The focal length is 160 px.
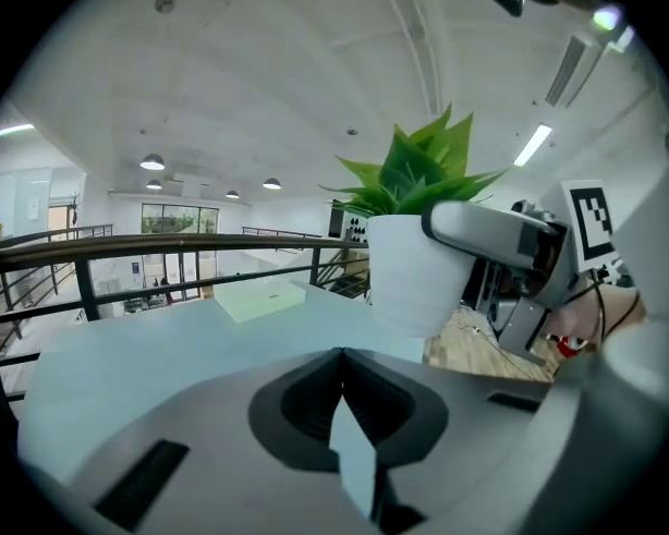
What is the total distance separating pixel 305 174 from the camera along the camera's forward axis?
5.07 meters

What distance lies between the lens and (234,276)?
0.83 meters

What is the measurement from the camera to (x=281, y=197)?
5.99 m

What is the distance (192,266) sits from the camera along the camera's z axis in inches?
251.24

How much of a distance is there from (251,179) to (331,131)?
434.2 cm

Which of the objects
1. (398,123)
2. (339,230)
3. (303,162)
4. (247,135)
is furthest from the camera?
(339,230)

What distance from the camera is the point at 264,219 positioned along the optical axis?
6.59 metres

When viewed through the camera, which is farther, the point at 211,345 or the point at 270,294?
the point at 270,294

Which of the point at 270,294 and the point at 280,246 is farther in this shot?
the point at 280,246

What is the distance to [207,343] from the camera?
0.37m

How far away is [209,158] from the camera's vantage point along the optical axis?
13.507ft

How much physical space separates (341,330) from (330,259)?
12.435 ft

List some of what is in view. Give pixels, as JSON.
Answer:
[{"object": "pot", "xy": [415, 276]}]

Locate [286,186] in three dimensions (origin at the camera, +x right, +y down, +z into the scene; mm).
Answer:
(-1813, -3004, 5640)

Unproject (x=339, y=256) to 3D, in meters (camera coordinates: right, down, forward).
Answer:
(0.134, -0.299, 4.485)

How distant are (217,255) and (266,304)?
9112 millimetres

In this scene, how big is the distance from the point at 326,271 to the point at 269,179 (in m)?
3.10

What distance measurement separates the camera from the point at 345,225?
6.41 metres
